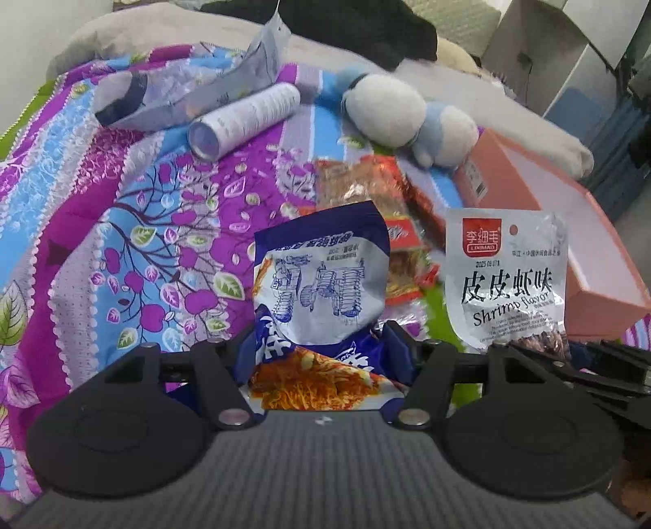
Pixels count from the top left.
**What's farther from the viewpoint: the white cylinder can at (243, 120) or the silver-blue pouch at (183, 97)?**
the white cylinder can

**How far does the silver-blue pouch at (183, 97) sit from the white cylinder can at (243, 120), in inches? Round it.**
~3in

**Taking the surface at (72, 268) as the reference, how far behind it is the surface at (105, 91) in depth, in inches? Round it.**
~4in

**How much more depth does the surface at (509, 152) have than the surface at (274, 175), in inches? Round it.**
~3in

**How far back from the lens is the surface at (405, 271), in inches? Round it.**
~12in

